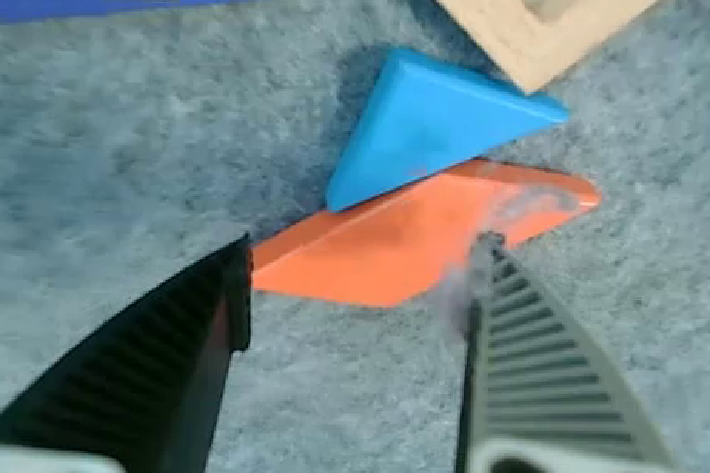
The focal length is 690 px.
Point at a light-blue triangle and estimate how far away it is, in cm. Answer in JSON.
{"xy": [435, 120], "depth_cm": 12.7}
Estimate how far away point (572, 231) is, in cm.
15.4
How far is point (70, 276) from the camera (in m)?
0.16
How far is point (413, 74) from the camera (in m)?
0.12
